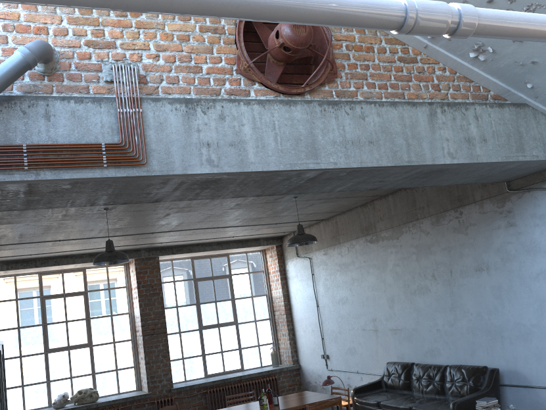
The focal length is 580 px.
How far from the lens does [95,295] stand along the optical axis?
1305 centimetres

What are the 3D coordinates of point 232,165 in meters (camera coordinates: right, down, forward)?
(-0.35, -0.34, 5.00)

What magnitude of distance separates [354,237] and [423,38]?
567 cm

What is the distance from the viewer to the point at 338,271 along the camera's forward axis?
11888 mm

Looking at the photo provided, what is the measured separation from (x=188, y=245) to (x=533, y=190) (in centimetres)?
790

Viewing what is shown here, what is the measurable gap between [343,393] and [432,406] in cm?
129

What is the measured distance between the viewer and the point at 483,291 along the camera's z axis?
829 cm

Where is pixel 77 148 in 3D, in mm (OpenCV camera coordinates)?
(-1522, -439, 4507)

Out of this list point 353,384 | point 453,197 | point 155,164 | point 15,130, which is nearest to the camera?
point 15,130

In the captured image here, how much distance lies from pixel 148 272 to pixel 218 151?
8427mm

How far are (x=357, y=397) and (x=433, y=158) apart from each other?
5198mm

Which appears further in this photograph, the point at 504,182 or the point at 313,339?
the point at 313,339

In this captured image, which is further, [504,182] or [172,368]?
[172,368]

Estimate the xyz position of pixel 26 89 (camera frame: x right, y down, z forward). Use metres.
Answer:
(-1.93, -0.91, 4.55)

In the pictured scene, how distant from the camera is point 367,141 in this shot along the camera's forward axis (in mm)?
5629

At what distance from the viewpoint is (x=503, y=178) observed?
7.37m

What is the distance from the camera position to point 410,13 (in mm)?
1825

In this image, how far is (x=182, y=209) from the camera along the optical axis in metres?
8.91

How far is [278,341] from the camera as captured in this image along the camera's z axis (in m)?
14.4

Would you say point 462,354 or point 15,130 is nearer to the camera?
point 15,130

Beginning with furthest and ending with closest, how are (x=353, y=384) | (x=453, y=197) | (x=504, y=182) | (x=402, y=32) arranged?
1. (x=353, y=384)
2. (x=453, y=197)
3. (x=504, y=182)
4. (x=402, y=32)

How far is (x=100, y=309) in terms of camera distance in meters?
13.0

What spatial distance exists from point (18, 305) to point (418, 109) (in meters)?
9.93
